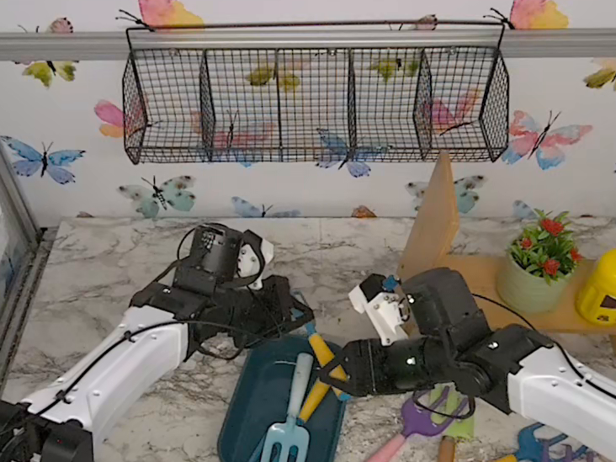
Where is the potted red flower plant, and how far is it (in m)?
(548, 234), 0.901 m
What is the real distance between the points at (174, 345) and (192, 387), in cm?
40.8
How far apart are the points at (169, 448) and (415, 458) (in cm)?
36.6
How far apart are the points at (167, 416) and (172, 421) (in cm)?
1.2
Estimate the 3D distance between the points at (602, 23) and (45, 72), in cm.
86.6
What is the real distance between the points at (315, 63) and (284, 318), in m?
0.425
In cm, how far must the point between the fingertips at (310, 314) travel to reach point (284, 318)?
11.4
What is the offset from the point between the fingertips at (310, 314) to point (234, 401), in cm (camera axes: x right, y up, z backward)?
-11.1, -12.9, -4.8
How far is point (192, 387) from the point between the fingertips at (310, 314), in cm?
26.4
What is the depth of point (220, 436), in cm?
89.1
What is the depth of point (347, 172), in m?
1.194
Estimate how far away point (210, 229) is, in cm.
71.1
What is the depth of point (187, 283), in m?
0.709
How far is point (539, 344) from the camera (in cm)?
61.8
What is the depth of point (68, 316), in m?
1.108
